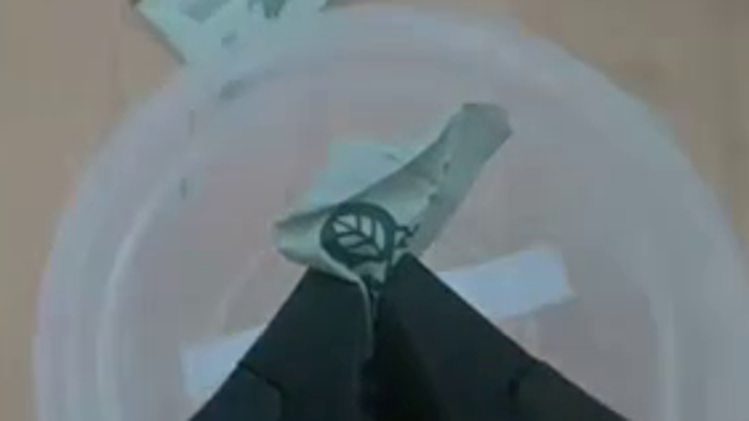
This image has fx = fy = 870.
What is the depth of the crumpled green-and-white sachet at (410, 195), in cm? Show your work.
Actual size ≈ 1.6 cm
Opposite edges: (344, 146), (447, 222)
Size in pixels = sqrt((447 - 344)^2 + (222 - 146)^2) = 128 px
Depth = focal length * actual size / size in pixels = 870 * 1.6 / 128 = 10.9 cm
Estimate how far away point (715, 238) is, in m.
0.129
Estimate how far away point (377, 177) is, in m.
0.106
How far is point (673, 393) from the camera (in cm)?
13.2
